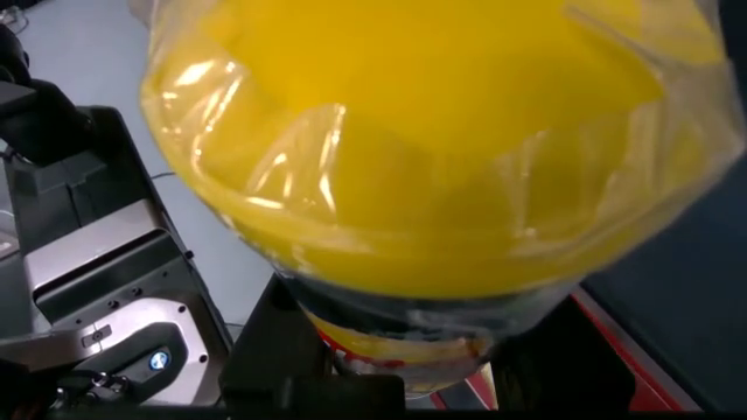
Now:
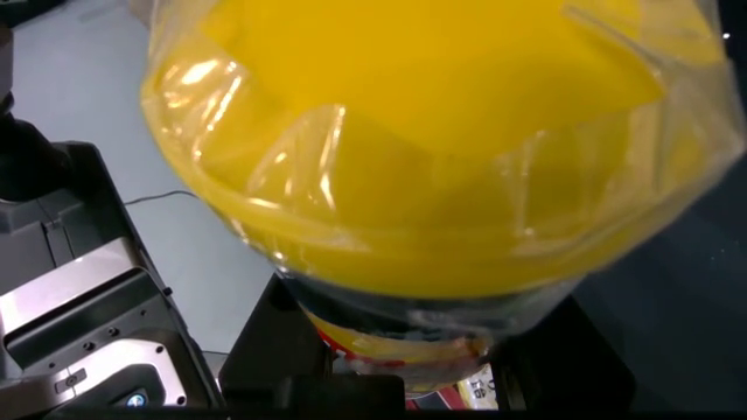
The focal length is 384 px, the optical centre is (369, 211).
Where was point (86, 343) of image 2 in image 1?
[111, 301]
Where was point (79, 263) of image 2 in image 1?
[103, 223]
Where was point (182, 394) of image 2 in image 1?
[204, 353]
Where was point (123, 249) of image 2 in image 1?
[145, 210]
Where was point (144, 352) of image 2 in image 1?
[166, 311]
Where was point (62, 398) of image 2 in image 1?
[89, 352]
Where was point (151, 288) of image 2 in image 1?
[173, 250]
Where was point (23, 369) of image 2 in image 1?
[52, 323]
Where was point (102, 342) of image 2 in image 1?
[125, 300]
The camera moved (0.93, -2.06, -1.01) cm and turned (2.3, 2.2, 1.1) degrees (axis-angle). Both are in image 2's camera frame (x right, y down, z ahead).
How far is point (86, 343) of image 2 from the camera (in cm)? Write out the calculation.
Match in image 1: (111, 301)
Lens distortion: small
With the camera's turn undone = (111, 301) rotated by (-2.3, -2.2, -1.1) degrees = (88, 325)
Parallax in y = 325 − 343 = -18 px
Pixels from centre = 325 − 211 = 114 px
Depth = (focal length × move down − pixels from centre × move ahead) ÷ parallax = (384 × (-2.06) − 114 × (-1.01)) ÷ (-18) = (-791.04 − (-115.14)) ÷ (-18) = -675.9 ÷ (-18) = 37.5 cm
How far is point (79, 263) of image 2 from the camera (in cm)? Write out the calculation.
Match in image 1: (103, 223)
Lens distortion: small
With the camera's turn undone = (103, 223) rotated by (-2.3, -2.2, -1.1) degrees = (80, 244)
Parallax in y = 244 − 263 = -19 px
Pixels from centre = 244 − 211 = 33 px
Depth = (focal length × move down − pixels from centre × move ahead) ÷ parallax = (384 × (-2.06) − 33 × (-1.01)) ÷ (-19) = (-791.04 − (-33.33)) ÷ (-19) = -757.71 ÷ (-19) = 39.9 cm
